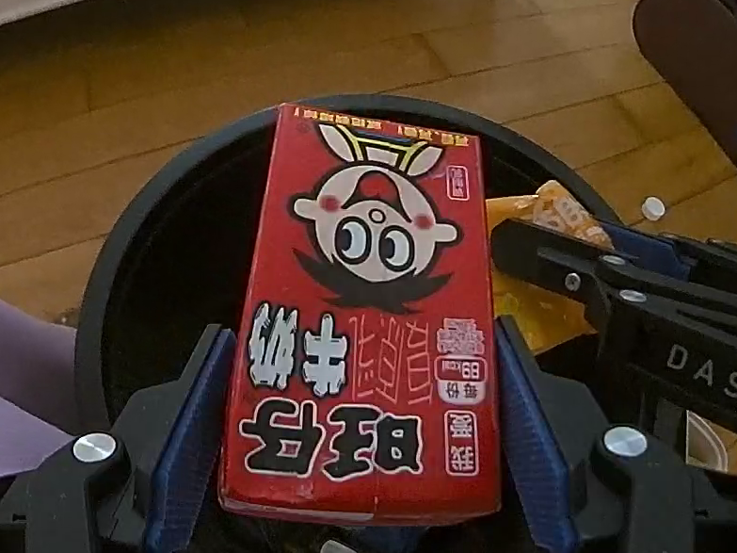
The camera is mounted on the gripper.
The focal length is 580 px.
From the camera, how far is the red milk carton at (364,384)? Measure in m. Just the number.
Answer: 0.102
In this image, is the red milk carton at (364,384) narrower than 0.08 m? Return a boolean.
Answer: True
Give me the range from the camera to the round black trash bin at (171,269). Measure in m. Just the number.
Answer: 0.286
